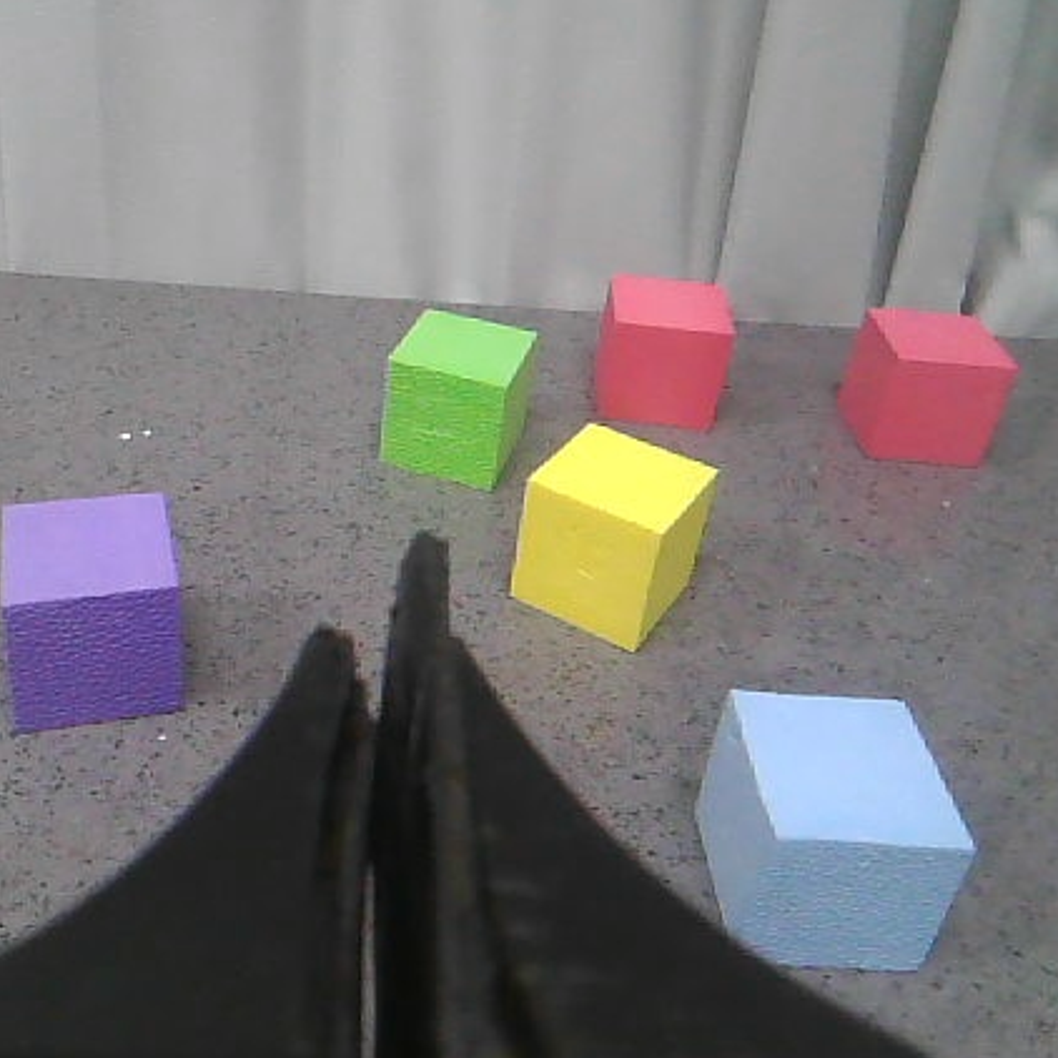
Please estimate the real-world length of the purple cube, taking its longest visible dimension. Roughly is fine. Around 8 centimetres long.
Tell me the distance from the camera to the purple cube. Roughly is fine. That's 44 centimetres.
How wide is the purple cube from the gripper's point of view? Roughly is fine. Roughly 6 centimetres.
